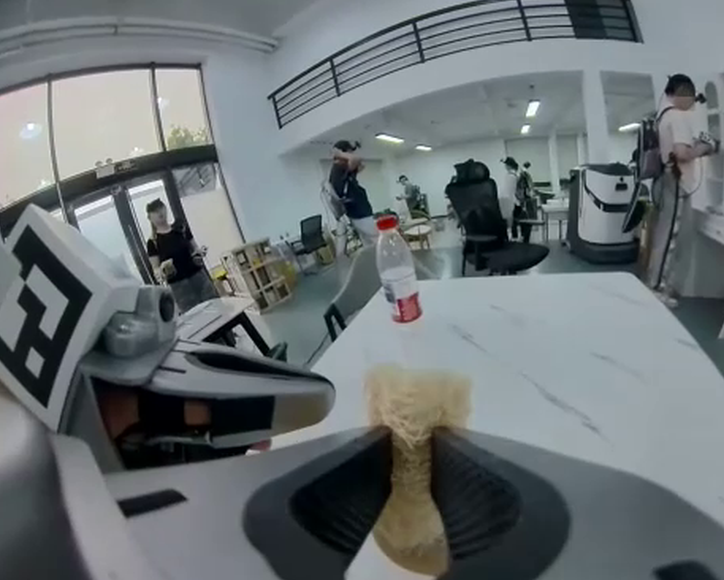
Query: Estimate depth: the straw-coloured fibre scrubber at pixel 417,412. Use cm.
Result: 9
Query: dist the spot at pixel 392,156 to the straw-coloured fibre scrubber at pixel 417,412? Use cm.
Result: 599
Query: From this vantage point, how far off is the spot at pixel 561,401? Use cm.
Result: 21
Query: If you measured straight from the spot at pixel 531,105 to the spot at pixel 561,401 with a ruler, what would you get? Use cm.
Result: 490
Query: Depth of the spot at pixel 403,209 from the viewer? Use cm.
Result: 482
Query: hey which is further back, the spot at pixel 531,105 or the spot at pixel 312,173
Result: spot at pixel 312,173
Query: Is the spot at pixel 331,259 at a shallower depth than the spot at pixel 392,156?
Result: yes
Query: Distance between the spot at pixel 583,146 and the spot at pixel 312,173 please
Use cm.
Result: 584
